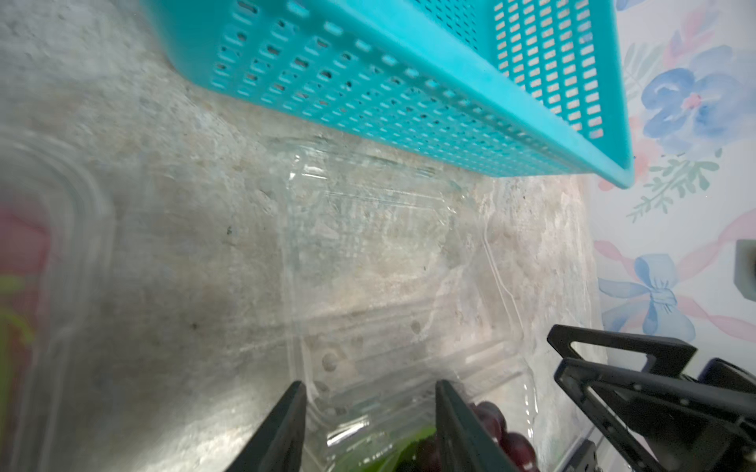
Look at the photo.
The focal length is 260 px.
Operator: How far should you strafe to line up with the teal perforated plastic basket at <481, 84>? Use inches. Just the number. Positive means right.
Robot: 1.3
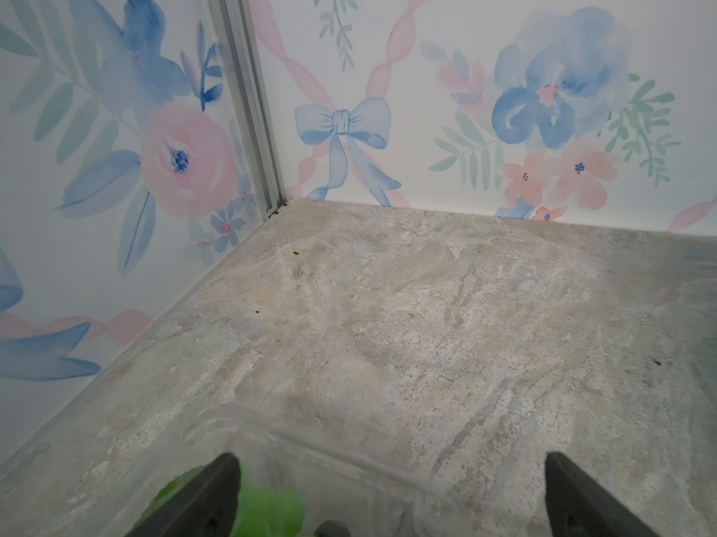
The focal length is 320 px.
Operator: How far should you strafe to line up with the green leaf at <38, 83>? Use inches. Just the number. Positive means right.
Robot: -10.6
